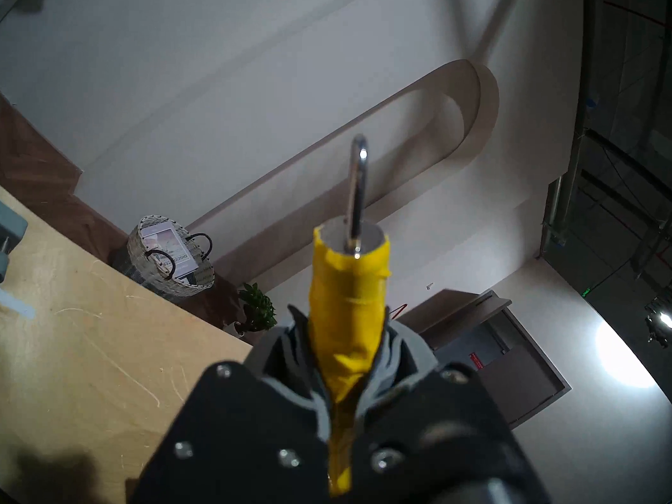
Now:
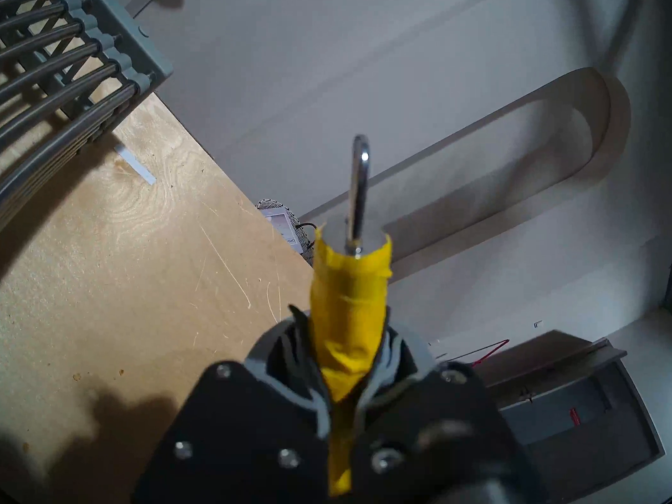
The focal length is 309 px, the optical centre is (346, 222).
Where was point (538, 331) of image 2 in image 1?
[431, 292]
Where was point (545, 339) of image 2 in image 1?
[438, 298]
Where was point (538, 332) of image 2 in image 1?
[431, 293]
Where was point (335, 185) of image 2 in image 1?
[223, 188]
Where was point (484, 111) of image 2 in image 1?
[366, 105]
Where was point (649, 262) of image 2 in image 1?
[522, 221]
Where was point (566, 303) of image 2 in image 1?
[453, 265]
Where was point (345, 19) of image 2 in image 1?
[218, 13]
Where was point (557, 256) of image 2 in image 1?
[440, 228]
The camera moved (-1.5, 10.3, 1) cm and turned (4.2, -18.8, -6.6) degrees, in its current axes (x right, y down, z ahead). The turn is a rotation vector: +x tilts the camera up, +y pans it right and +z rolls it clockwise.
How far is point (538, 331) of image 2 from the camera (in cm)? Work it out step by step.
Same point in image 1: (431, 292)
Lens distortion: too large to triangulate
Estimated depth ~ 300.2 cm
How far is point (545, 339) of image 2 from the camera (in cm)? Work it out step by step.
Same point in image 1: (438, 298)
Lens distortion: too large to triangulate
Estimated depth ~ 312.1 cm
